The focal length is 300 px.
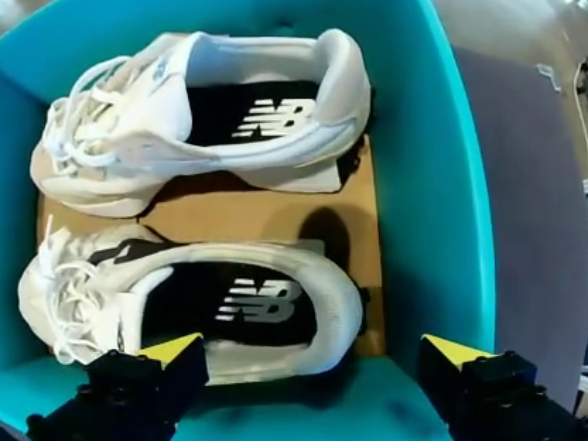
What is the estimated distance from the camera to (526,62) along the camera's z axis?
279mm

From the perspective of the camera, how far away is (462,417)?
0.065m

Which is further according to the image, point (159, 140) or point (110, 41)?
point (110, 41)

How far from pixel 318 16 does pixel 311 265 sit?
187 millimetres

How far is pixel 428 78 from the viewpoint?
0.432ft

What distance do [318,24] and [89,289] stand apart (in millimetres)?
249

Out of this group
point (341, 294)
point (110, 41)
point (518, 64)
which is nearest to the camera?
point (341, 294)

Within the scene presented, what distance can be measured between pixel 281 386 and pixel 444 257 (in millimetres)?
143

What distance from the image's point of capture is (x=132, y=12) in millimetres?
160

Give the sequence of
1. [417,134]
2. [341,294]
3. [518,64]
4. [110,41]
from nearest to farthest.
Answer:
[341,294], [417,134], [110,41], [518,64]

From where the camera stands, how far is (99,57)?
0.197 meters

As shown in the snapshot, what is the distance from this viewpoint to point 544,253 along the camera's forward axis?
0.804ft

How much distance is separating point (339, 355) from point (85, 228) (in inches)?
10.11

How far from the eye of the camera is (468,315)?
4.45 inches

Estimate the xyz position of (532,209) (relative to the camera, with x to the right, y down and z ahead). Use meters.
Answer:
(0.261, -0.015, 0.251)

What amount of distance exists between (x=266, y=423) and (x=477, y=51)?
431 millimetres

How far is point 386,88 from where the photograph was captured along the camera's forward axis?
0.191 m

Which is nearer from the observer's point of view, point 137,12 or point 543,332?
point 137,12

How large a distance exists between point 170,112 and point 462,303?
0.162 m

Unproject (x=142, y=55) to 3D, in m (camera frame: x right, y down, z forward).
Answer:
(-0.092, -0.099, 0.142)

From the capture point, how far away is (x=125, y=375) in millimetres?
67

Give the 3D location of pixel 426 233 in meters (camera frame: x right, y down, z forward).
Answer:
(0.074, 0.007, 0.156)

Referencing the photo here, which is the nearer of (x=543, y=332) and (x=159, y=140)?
(x=159, y=140)
